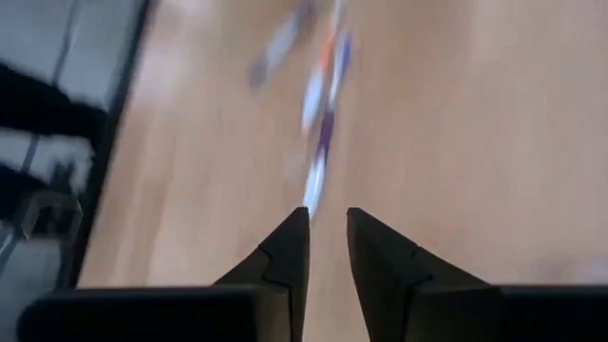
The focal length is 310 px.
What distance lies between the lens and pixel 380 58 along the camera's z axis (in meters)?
0.284

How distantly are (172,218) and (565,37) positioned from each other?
0.378m

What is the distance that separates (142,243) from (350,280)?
0.217 metres

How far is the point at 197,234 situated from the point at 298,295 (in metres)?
0.254

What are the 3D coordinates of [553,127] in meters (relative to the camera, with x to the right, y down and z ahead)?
(0.184, -0.030, 0.224)

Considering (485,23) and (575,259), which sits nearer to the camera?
(575,259)

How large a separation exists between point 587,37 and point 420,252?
0.274 metres

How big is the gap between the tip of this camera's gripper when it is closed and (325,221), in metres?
0.154

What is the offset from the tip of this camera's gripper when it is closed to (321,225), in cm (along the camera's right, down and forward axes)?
(0.5, 3.0, 15.2)

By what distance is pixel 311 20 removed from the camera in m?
0.321

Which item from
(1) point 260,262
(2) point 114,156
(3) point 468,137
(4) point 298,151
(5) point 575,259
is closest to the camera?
(1) point 260,262

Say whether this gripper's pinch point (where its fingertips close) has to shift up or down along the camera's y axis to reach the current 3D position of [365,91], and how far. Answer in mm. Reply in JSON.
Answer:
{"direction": "up", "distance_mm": 88}

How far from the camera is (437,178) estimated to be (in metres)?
0.241

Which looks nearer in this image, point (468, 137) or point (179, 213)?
point (468, 137)

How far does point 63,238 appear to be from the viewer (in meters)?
0.318

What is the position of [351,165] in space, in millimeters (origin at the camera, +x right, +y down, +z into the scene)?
(42, -2, 267)

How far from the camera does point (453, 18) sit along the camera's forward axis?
0.271 meters

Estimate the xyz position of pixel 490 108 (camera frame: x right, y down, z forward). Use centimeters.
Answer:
(14.8, -4.7, 24.1)

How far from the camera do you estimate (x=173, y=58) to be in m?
0.377

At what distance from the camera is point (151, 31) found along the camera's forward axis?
40.6cm

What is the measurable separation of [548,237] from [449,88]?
132 mm

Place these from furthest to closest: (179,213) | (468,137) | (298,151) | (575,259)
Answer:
(179,213) > (298,151) > (468,137) > (575,259)

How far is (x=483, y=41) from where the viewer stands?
0.257 meters

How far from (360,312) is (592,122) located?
0.708ft

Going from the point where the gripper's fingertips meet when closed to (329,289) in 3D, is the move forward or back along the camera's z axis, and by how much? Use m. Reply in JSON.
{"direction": "forward", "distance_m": 0.136}

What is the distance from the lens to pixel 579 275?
0.197 m
